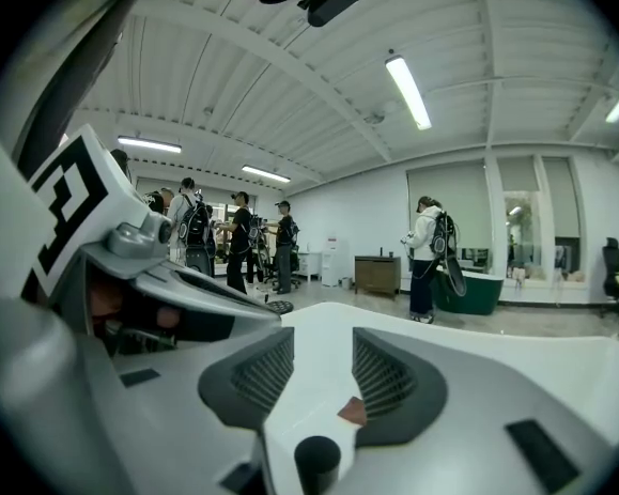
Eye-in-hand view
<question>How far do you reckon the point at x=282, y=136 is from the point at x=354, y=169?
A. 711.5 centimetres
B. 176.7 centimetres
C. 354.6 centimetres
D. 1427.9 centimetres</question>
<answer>B</answer>
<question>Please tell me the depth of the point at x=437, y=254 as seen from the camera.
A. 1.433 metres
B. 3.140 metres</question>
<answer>A</answer>
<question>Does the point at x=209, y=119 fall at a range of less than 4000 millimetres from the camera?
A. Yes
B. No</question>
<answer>A</answer>
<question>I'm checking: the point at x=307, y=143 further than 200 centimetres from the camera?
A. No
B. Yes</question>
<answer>B</answer>
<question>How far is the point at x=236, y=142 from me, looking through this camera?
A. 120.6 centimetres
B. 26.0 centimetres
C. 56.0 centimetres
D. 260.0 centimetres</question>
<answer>D</answer>
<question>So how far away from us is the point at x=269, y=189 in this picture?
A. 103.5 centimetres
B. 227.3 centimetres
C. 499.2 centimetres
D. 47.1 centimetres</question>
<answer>C</answer>
